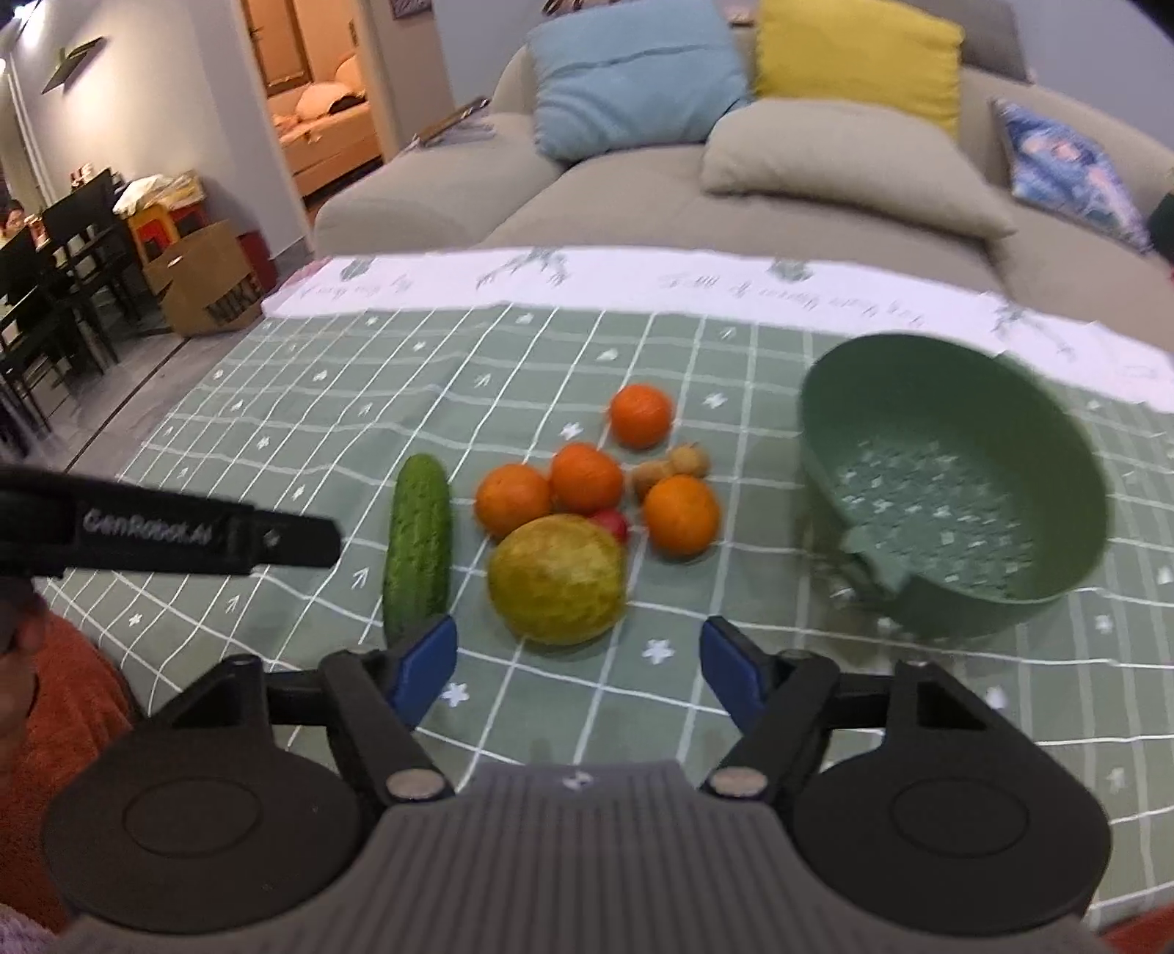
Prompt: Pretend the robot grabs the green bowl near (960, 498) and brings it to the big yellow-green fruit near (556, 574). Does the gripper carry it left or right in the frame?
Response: left

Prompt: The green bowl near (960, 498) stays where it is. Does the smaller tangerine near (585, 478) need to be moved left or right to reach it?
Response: right

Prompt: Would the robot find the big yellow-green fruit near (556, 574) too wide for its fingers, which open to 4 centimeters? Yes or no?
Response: Yes

